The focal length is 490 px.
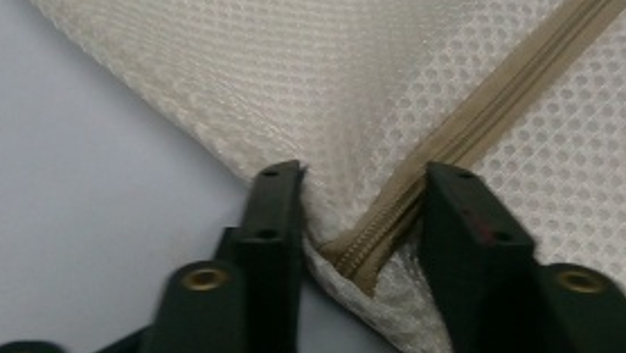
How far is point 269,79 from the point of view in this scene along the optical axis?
0.12 meters

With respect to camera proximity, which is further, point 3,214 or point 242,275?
point 3,214

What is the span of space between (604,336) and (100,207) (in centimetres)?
10.4

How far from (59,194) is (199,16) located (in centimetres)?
5.8

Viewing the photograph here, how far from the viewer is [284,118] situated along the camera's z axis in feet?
0.36

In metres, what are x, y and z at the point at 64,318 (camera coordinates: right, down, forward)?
(-0.053, 0.030, 0.103)

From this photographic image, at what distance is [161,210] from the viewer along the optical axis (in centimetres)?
11.5

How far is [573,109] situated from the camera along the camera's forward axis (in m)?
0.11

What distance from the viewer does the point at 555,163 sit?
0.348ft

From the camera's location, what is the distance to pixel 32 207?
0.379 ft

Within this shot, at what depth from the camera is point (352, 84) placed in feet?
0.38

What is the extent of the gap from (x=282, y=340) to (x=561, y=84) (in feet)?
0.29

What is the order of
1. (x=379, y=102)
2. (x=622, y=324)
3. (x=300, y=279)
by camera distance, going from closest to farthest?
1. (x=622, y=324)
2. (x=300, y=279)
3. (x=379, y=102)

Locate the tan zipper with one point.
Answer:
(516, 88)

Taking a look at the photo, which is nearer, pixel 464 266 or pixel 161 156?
pixel 464 266

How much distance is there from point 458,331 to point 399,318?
0.042 ft

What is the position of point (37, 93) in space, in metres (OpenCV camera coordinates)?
(-0.074, -0.022, 0.130)

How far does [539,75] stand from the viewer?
113mm
